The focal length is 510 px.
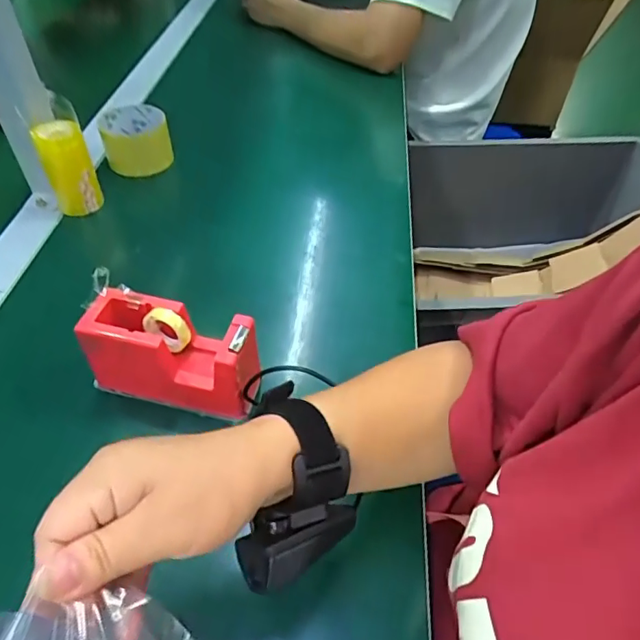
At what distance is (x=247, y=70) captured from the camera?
1.097m

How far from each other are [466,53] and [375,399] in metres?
0.670

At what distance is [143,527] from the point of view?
0.216 meters

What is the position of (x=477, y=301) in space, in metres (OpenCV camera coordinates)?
(0.195, -0.023, 0.640)

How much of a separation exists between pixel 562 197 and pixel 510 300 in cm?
48.5

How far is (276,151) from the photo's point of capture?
47.21 inches

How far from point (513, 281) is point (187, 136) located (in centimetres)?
88.3

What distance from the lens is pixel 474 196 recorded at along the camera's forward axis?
102.6cm

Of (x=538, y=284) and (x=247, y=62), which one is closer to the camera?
(x=538, y=284)

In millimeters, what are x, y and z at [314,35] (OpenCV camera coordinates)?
(-10, -535, 969)

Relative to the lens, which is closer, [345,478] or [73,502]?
[73,502]

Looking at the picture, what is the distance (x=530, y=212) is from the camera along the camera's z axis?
104.1 centimetres

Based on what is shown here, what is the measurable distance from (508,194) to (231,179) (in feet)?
2.312

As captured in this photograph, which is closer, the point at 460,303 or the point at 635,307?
the point at 635,307

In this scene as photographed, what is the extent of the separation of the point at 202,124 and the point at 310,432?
1155mm

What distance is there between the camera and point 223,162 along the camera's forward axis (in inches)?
51.61

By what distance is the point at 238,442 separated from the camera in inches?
9.75

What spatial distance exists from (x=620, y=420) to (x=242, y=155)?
1203 mm

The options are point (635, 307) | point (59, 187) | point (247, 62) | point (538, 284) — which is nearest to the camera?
point (635, 307)

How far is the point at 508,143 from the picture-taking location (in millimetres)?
874

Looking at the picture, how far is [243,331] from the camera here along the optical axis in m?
0.390

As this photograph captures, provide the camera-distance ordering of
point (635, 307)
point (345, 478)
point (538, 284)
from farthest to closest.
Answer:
point (538, 284)
point (345, 478)
point (635, 307)

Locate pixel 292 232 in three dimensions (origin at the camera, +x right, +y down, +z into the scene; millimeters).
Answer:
(-73, -237, 1397)
